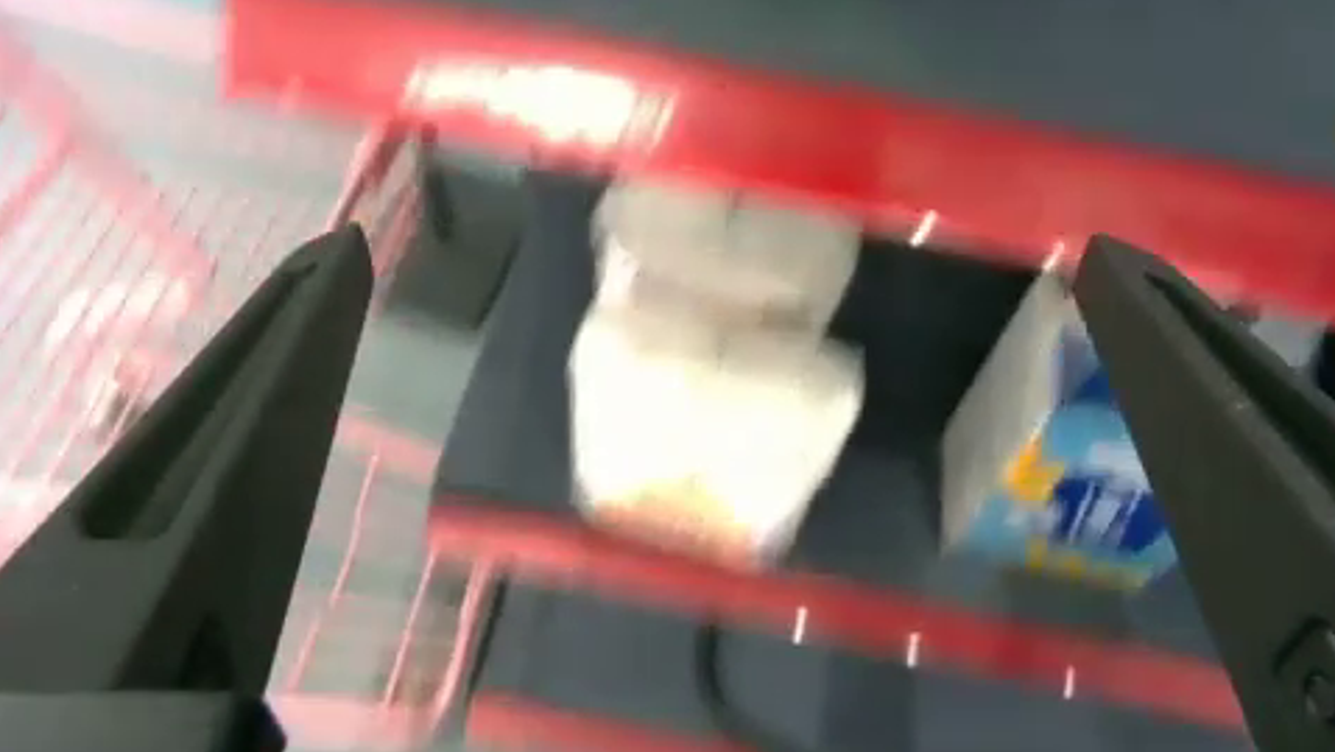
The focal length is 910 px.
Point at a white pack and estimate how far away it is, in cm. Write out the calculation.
Location: (713, 403)
Opposite edges: (575, 401), (832, 465)
Span in pixels = sqrt((832 - 575)^2 + (465 - 401)^2) = 265 px
True span ≈ 15.0 cm
Distance = focal length * true span / span in pixels = 910 * 15.0 / 265 = 51.5 cm
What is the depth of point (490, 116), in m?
0.295
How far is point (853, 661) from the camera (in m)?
0.980
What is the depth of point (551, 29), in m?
0.284
